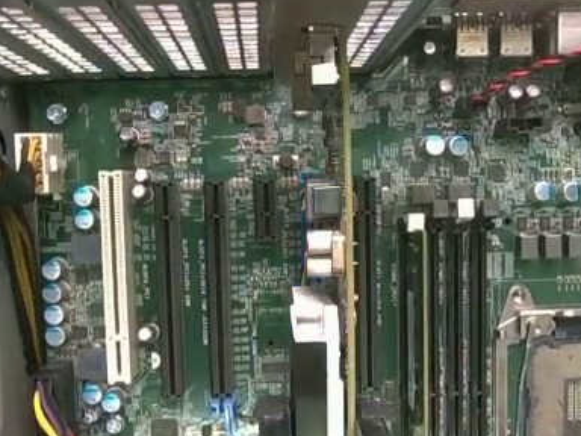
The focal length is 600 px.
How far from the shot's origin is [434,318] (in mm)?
252

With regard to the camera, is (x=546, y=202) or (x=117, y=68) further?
(x=546, y=202)

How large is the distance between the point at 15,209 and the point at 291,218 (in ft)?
0.351

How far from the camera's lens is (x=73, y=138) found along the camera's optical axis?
0.245 metres

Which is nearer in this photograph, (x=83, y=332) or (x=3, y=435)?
(x=3, y=435)

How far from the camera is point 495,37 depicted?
23.9 centimetres

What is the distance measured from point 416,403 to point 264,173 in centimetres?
11.8

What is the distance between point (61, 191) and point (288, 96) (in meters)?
0.101

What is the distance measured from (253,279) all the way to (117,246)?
5.7 centimetres

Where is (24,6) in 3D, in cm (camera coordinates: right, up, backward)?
(-6.7, 5.4, -15.1)

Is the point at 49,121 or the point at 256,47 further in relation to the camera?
the point at 49,121

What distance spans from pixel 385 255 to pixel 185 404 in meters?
0.106

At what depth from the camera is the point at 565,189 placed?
0.246 meters

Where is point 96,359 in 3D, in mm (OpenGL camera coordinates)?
(-80, -59, -244)

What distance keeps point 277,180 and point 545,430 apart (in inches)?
6.27

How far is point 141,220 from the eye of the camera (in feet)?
0.809

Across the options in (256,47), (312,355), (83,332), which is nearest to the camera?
(312,355)

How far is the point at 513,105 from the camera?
250 millimetres

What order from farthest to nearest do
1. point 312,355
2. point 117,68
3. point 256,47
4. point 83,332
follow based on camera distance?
point 83,332 → point 117,68 → point 256,47 → point 312,355

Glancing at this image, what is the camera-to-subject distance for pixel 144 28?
174 millimetres

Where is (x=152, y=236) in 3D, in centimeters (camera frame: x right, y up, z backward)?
(-5.8, -0.8, -24.8)

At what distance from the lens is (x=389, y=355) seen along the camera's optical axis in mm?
254

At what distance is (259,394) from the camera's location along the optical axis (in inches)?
9.94
